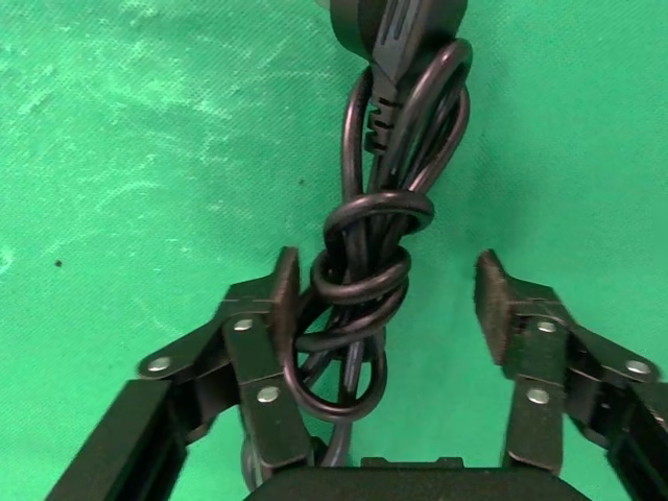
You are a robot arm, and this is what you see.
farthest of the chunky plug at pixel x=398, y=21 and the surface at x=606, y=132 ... surface at x=606, y=132
